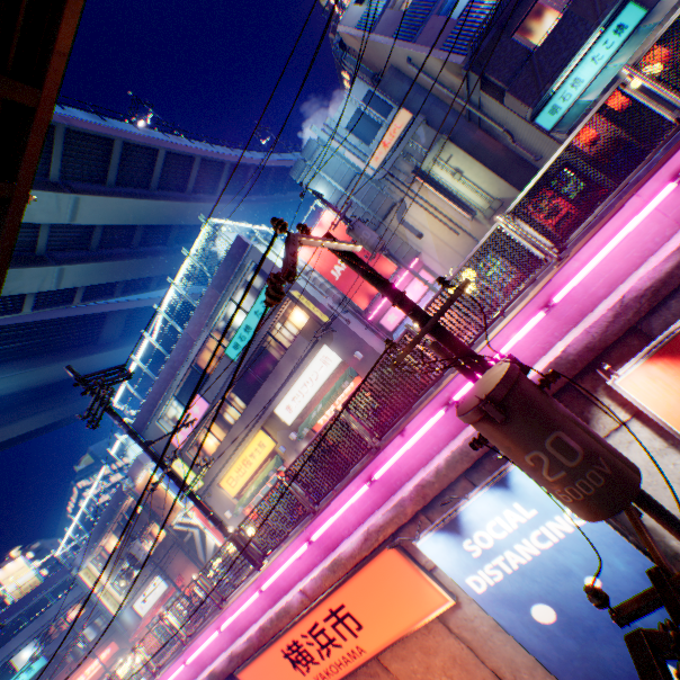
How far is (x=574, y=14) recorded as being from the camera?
1220cm

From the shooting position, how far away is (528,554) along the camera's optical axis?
579cm

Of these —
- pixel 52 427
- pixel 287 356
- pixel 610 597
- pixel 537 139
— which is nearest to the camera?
pixel 610 597

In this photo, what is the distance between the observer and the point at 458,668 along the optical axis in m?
7.44

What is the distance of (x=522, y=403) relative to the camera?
3.58 meters

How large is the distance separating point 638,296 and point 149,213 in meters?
30.4

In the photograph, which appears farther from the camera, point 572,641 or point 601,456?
point 572,641

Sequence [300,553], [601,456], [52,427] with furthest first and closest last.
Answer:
[52,427] → [300,553] → [601,456]

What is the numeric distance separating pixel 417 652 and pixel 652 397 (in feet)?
23.2

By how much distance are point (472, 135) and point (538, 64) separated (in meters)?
5.94

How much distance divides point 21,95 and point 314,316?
1320 centimetres

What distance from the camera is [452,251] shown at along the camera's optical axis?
58.2 feet

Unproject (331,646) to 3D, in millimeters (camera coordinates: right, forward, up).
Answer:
(-192, 8349, -7072)

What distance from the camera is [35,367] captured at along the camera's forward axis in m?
31.0

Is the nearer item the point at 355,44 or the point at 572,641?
the point at 572,641

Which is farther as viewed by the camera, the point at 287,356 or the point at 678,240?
the point at 287,356

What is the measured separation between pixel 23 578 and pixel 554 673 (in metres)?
60.1

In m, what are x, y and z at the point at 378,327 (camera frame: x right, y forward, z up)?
(2.20, 20.38, 0.73)

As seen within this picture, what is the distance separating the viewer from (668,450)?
543 cm

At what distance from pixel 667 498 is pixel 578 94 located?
1454 cm

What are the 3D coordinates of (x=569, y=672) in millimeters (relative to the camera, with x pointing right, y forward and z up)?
(3763, 5935, -5462)

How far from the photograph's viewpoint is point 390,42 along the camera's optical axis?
1691 cm

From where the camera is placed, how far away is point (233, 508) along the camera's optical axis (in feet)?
78.1
